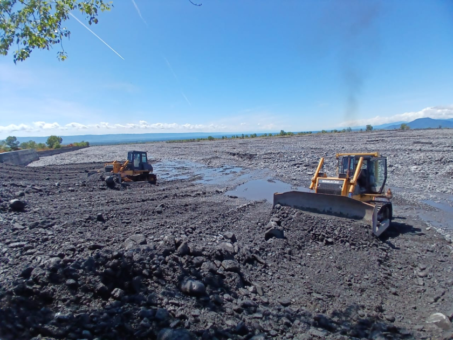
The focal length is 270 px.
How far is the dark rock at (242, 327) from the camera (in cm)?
344.9
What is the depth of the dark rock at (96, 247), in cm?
484.8
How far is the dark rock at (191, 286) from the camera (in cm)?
405.9
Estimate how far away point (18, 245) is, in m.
5.043
